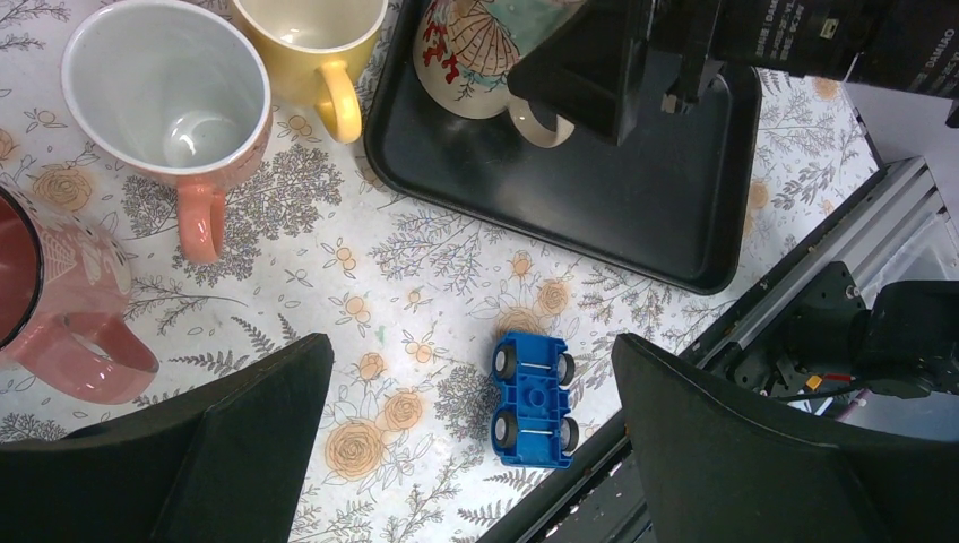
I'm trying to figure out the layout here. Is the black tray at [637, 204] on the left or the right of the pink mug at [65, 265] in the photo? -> right
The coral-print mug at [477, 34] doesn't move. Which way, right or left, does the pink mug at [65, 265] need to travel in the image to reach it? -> right
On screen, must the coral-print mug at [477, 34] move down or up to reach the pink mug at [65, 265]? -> down
